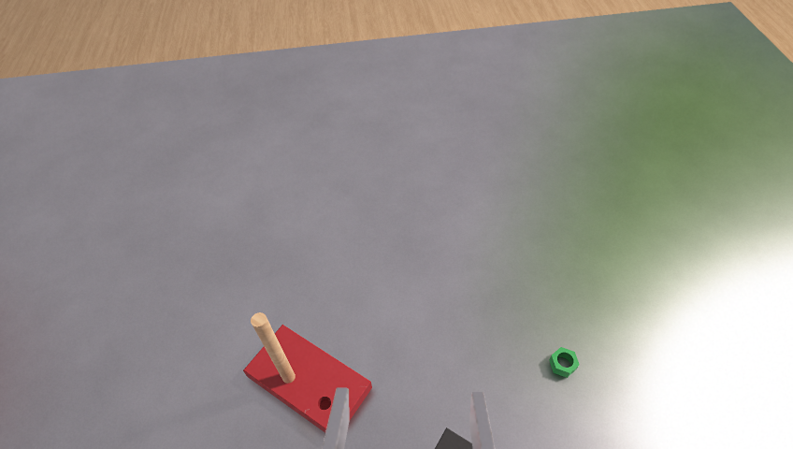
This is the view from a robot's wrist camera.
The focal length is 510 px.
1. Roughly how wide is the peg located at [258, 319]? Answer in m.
0.007
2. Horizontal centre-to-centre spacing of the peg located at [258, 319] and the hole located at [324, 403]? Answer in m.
0.024
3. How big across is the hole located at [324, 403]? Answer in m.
0.007
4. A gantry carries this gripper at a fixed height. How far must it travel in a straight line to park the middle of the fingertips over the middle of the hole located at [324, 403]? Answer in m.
0.060
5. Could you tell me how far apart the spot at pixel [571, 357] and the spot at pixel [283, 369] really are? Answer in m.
0.151
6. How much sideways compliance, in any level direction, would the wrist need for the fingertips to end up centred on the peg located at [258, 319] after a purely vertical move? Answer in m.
0.084
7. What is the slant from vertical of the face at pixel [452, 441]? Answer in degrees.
90
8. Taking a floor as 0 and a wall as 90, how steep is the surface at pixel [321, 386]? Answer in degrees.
0
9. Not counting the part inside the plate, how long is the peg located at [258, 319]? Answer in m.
0.065
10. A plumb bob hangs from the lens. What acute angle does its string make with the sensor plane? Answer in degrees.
53
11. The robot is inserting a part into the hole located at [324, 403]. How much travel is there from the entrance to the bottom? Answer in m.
0.006
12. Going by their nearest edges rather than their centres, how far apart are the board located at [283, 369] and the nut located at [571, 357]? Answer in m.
0.097
